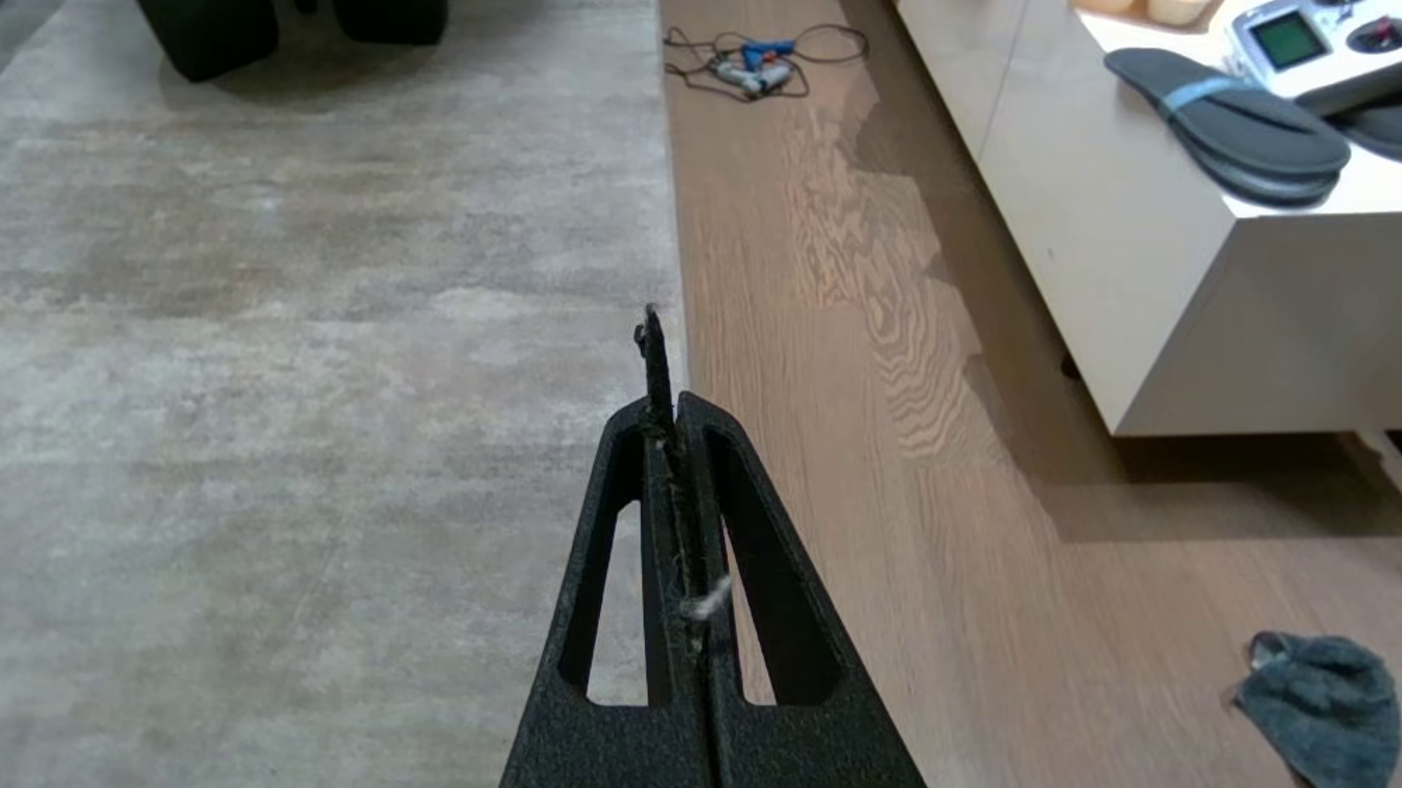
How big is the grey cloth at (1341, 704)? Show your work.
Real size ≈ 12.7 cm
Edges: (1280, 755), (1386, 667)
Apparent size = √((1386 - 1280)² + (755 - 667)²) = 138 px
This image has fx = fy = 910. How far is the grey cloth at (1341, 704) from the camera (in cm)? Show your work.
Depth = focal length × real size / apparent size = 910 × 12.7 / 138 = 83.7 cm
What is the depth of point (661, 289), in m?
1.333
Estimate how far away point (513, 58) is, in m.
1.853
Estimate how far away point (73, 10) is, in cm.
208.4
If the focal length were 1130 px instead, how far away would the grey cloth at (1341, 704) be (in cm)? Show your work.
Depth = focal length × real size / apparent size = 1130 × 12.7 / 138 = 104.0 cm
